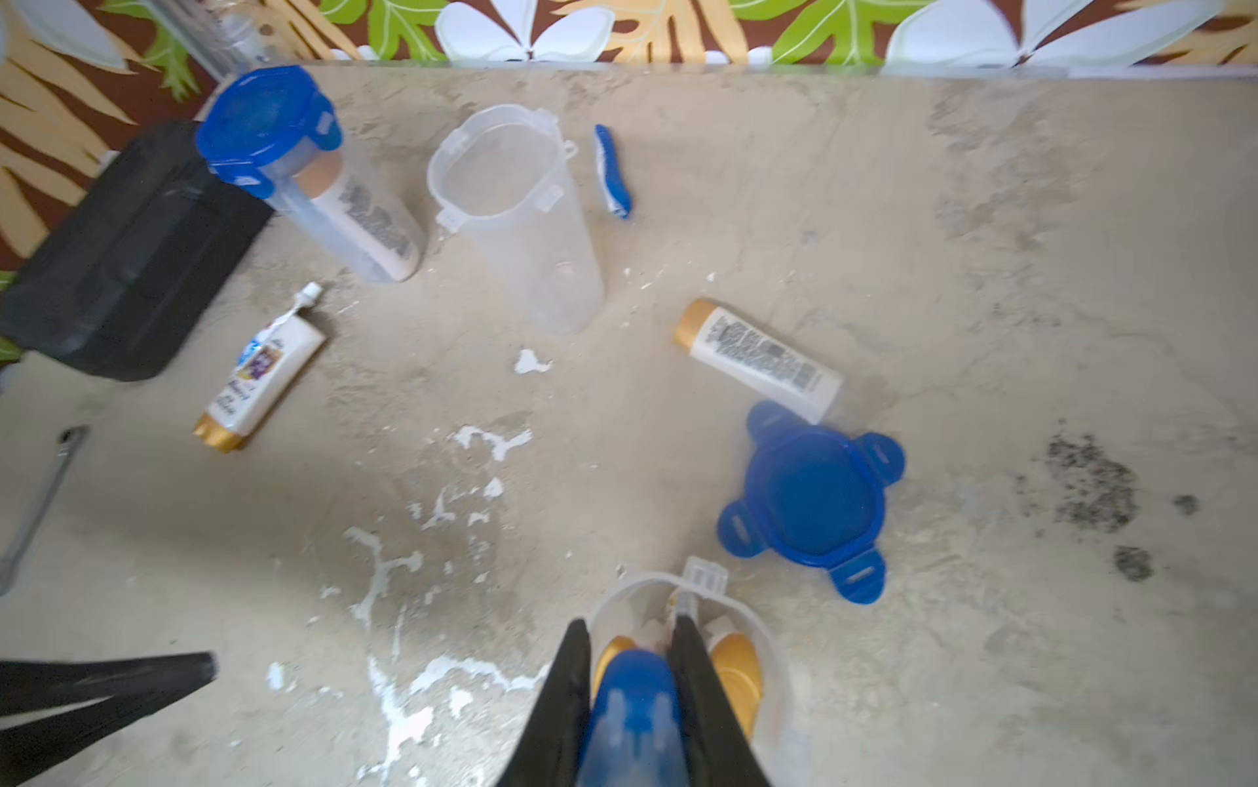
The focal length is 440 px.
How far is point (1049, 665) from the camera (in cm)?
24.6
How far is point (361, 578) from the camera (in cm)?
32.6
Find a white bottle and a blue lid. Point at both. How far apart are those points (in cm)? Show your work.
White bottle: at (723, 340), depth ≈ 31.7 cm
Blue lid: at (272, 107), depth ≈ 29.4 cm
Difference in the image plane ≈ 33.6 cm
Depth difference = 31.7 - 29.4 = 2.3 cm
Total distance = sqrt(difference in the image plane^2 + depth difference^2) = sqrt(33.6^2 + 2.3^2) = 33.7 cm
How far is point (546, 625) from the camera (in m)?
0.294
